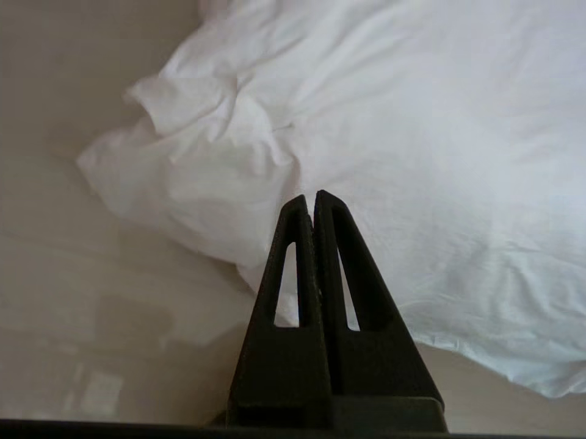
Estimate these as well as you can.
Input: Which sits in front relative to the camera, the surface at 104,146 or the surface at 4,160?
Output: The surface at 104,146.
Input: Estimate depth: the surface at 54,286.
Output: 0.843 m.
Input: Please tell me the depth of the surface at 400,266 as seen from the camera.
Output: 0.626 m.
Input: Depth to the surface at 441,248, please.
Output: 0.602 m.
